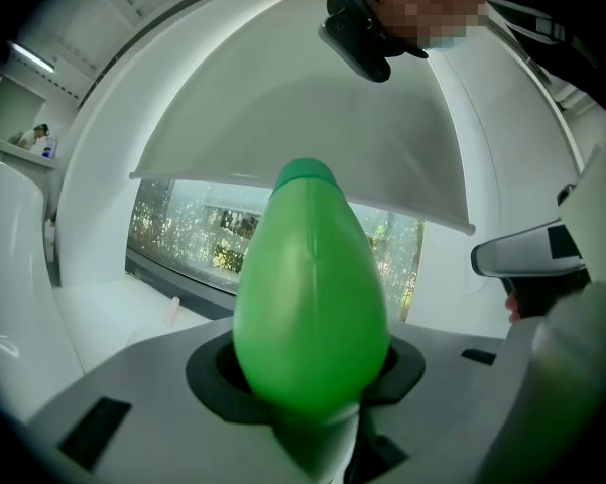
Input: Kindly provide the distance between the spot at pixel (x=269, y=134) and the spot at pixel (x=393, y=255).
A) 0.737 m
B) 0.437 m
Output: B
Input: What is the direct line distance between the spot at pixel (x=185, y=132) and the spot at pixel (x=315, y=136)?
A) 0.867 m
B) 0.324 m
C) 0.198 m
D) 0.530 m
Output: B
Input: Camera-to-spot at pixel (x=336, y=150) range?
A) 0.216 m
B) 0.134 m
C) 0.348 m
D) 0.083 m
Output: A
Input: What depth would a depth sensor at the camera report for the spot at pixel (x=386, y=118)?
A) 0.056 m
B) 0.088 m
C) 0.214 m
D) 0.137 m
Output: C
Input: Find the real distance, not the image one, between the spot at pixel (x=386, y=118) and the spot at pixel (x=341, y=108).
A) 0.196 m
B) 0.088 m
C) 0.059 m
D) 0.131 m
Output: B
